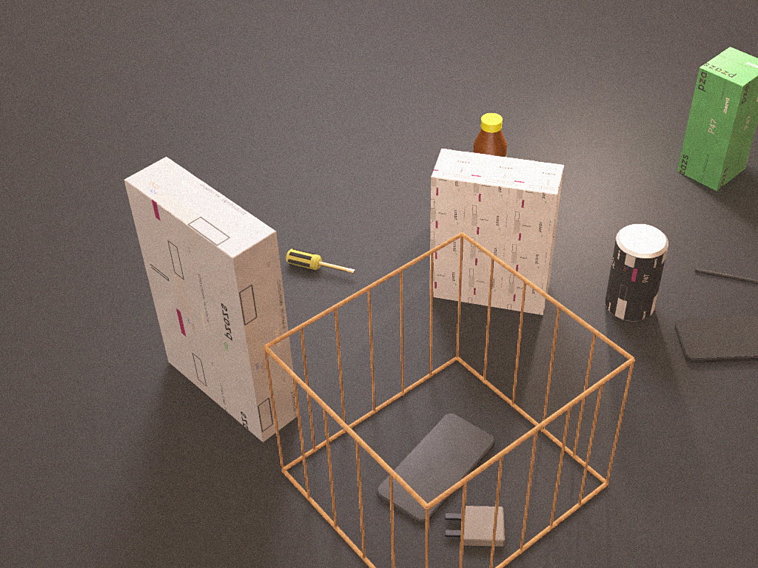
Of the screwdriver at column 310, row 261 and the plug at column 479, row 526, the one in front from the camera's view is the plug.
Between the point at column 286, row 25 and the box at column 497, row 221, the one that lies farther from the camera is the point at column 286, row 25.
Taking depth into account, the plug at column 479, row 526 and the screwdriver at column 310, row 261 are 0.48 m apart.
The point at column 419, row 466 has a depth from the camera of 1.22 m.
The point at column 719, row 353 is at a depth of 1.34 m.
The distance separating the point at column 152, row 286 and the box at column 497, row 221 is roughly 0.44 m.
